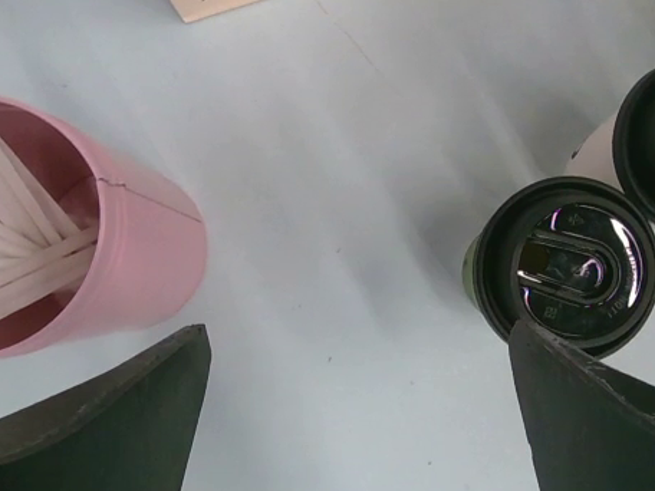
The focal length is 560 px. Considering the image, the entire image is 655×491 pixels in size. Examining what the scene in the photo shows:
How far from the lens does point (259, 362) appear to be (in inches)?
14.49

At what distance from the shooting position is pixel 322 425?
0.363 meters

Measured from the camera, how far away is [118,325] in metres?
0.308

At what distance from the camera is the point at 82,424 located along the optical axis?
0.085 m

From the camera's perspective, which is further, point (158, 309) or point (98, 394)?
point (158, 309)

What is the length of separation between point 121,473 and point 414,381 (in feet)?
0.939

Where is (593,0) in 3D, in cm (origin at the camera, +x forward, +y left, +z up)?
(37.6, -18.4, 16.9)

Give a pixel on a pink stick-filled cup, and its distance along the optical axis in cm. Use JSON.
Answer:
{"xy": [119, 259], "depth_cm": 24.2}

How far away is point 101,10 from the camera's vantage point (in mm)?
391

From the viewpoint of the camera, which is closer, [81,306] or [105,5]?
[81,306]

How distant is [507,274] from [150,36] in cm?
28.8

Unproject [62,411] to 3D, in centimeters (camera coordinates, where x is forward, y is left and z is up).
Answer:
(9.1, 4.2, -2.6)

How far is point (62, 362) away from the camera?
0.374m

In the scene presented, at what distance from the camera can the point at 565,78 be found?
373 millimetres

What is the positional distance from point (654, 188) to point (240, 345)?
25.8 cm

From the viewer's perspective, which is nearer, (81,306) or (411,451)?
(81,306)

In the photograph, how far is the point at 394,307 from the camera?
0.366 m

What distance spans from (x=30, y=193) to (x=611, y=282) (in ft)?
0.881
